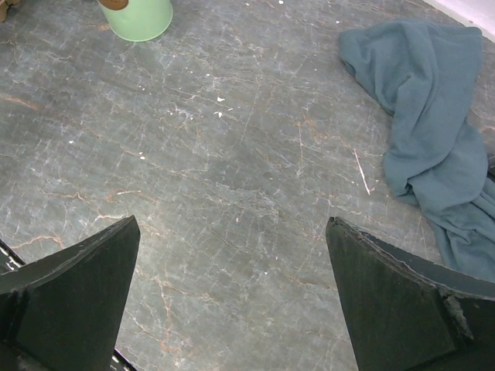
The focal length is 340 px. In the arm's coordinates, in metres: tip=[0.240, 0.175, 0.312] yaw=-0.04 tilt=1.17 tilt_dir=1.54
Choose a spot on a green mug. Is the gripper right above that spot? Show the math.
Green mug: at (139, 18)
Where the gripper would land: (236, 263)
Gap right in the picture ≈ -0.141 m
Gap up in the picture ≈ 0.346 m
Picture right, in the arm's axes = (cos(yaw), sin(yaw)) = (cos(-0.04), sin(-0.04)) = (0.999, -0.040)
Picture up, in the arm's axes = (-sin(yaw), cos(yaw)) = (0.040, 0.999)
Move = gap right × picture right + gap up × picture up = -0.141 × (0.999, -0.040) + 0.346 × (0.040, 0.999) = (-0.127, 0.351) m
New position = tip + move = (0.240, 0.175) + (-0.127, 0.351) = (0.113, 0.526) m
Distance to move = √((-0.127)² + 0.351²) = 0.373 m
Lined up (within 0.02 m)? 0.373 ≥ 0.02, so no
